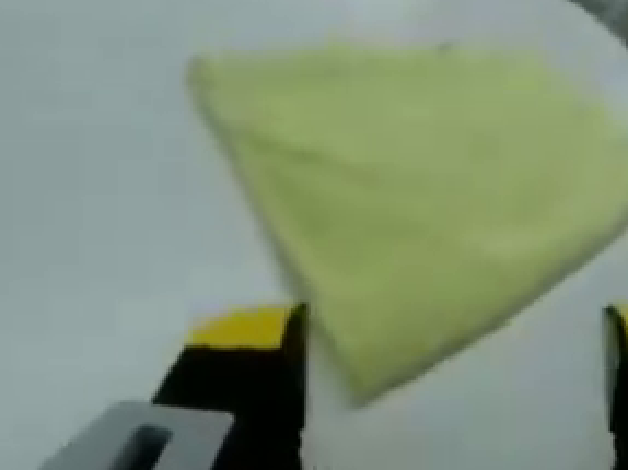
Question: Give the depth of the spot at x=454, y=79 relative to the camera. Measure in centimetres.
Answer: 35.8 centimetres

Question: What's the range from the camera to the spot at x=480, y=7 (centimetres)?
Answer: 50.2 centimetres

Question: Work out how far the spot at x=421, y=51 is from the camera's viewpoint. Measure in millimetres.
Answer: 374 millimetres

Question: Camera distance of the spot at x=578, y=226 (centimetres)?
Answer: 28.1 centimetres

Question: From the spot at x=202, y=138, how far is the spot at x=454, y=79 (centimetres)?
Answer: 22.6 centimetres

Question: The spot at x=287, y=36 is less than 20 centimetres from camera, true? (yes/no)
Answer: No

